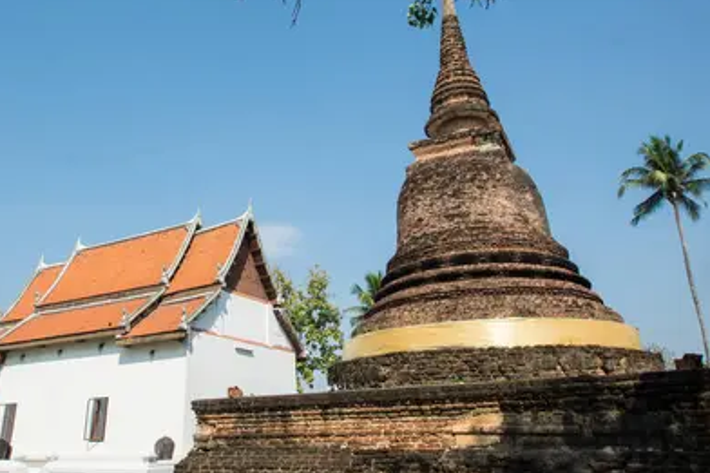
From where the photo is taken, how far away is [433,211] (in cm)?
1321

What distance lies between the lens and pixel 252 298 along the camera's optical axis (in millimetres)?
19249

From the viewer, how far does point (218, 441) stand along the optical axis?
11796 millimetres

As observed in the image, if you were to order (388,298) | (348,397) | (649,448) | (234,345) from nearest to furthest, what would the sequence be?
1. (649,448)
2. (348,397)
3. (388,298)
4. (234,345)

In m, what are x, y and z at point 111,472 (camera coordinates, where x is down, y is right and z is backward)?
(4.35, -4.51, -11.90)

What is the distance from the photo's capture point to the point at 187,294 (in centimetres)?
1809

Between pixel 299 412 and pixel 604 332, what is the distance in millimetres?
5208

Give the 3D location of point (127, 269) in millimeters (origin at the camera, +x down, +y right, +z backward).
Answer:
(1042, -7235, -20283)

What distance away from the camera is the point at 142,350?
17.2 m

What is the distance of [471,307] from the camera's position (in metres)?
11.2

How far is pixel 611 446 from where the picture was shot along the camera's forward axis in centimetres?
852

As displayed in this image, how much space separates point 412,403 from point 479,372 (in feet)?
4.29

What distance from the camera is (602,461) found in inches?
329

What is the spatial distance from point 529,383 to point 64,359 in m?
14.5

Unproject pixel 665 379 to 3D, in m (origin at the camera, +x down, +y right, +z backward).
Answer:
(1.75, 3.80, -8.49)

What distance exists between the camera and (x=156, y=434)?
16.0m

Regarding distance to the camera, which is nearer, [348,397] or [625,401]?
[625,401]

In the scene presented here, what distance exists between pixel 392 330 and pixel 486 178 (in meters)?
3.76

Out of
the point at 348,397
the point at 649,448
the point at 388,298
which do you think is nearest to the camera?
the point at 649,448

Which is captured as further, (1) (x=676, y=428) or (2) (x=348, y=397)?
(2) (x=348, y=397)

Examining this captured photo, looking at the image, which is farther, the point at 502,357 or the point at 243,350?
the point at 243,350

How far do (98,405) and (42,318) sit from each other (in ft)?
15.4

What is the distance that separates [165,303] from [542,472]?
40.8 feet
